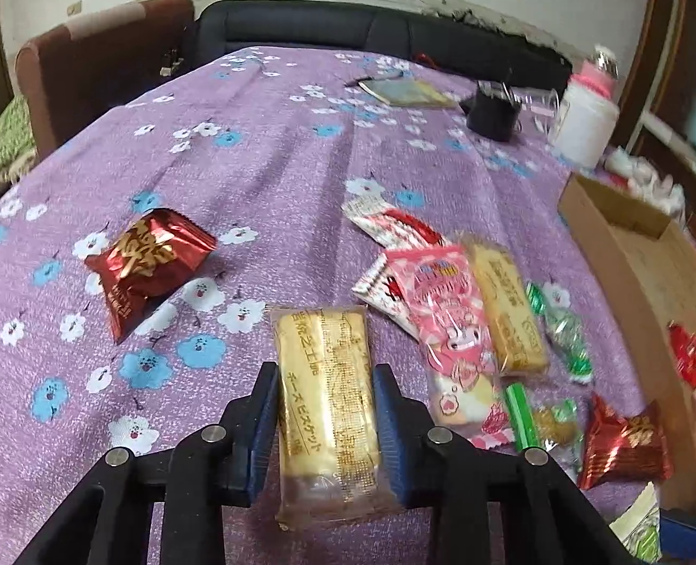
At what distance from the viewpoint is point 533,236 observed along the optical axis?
215 millimetres

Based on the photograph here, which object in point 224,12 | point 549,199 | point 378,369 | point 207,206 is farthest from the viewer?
point 224,12

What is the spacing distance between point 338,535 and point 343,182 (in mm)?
203

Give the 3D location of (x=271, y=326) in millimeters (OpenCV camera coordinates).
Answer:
(-34, 19, 142)

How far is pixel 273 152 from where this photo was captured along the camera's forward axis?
0.234 meters

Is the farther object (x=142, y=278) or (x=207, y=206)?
(x=207, y=206)

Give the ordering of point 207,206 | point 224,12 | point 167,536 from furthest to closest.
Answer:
point 224,12 > point 207,206 > point 167,536

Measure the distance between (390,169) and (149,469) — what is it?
0.237 m

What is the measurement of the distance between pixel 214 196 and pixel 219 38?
1465 mm

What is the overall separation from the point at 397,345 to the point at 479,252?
0.235ft

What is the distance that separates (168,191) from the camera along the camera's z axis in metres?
0.193

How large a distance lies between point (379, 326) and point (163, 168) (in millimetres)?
196

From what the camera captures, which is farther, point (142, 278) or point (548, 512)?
point (142, 278)

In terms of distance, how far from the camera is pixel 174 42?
3.530 feet

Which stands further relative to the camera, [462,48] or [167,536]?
[462,48]

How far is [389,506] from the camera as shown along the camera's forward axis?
0.090m

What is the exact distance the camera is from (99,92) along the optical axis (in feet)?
2.726

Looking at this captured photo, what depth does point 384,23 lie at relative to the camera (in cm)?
104.3

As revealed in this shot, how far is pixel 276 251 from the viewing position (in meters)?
0.170

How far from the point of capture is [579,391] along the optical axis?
139 mm

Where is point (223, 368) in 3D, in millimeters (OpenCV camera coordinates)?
(-51, 36, 126)

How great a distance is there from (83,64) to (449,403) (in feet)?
4.633

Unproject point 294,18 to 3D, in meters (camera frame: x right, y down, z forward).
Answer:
(-0.203, -1.132, 1.054)
